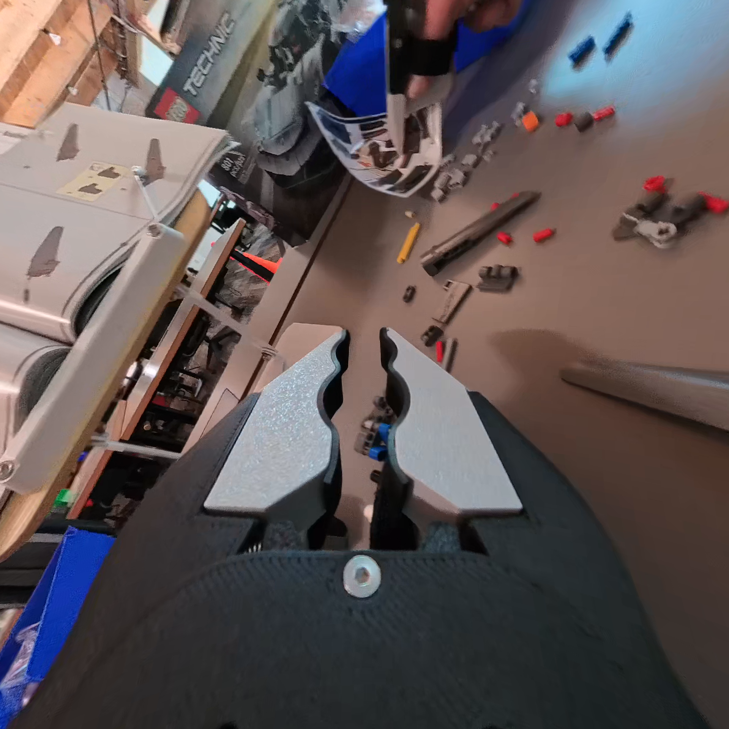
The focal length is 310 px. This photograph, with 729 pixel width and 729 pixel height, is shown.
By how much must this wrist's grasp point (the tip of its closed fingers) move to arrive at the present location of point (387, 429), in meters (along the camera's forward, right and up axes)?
(0.040, 0.014, -0.056)

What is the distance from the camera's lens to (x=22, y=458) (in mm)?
190

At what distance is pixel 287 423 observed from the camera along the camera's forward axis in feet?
0.273

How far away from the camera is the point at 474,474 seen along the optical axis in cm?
7.0

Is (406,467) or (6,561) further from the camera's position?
(6,561)

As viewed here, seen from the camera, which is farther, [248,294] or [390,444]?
[248,294]

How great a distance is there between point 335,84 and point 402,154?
254mm

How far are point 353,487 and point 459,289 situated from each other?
0.162 metres

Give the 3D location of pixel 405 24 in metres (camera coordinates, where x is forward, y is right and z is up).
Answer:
(0.231, 0.031, 0.256)

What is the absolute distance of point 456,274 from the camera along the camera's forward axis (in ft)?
0.767

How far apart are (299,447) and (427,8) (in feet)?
1.070

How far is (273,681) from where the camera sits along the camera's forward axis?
0.039 m

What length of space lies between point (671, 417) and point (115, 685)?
0.170 meters

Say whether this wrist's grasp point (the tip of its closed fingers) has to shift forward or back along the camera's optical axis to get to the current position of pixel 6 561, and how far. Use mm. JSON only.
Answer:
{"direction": "forward", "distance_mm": 370}

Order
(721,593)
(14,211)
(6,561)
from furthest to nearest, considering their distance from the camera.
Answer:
(6,561) → (14,211) → (721,593)

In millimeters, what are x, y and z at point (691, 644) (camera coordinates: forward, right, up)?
(93, 100, -85)

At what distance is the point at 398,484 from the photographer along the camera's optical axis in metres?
0.070

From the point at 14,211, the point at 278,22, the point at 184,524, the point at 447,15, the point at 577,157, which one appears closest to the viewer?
the point at 184,524

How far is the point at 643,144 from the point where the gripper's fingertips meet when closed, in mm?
188

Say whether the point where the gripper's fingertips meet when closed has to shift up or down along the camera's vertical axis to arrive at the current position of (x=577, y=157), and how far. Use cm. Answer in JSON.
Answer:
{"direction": "up", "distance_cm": 11.8}

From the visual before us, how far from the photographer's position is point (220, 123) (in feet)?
1.427

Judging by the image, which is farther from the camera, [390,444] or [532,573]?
[390,444]

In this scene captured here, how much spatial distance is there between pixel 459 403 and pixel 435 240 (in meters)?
0.222

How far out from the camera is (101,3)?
4.578 metres

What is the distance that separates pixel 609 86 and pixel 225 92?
18.39 inches

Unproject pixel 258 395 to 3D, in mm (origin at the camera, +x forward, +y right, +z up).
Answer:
(94, -33, -9)

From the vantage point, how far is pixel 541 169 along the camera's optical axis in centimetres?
21.6
